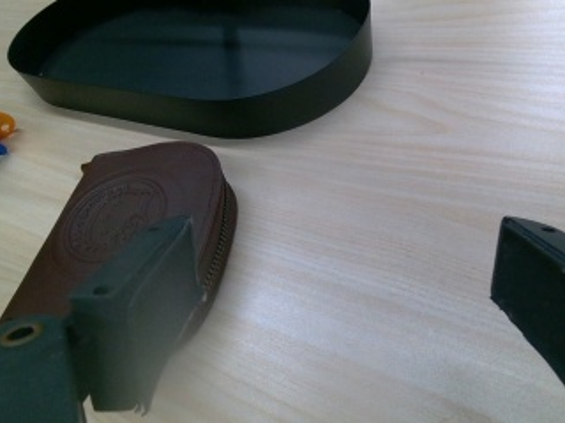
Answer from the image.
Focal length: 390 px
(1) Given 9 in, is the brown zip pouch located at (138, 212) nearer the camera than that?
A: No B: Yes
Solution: B
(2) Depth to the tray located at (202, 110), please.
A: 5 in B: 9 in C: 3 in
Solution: B
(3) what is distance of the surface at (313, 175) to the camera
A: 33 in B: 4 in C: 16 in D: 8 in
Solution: D
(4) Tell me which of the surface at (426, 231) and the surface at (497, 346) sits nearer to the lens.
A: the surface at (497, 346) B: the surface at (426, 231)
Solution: A
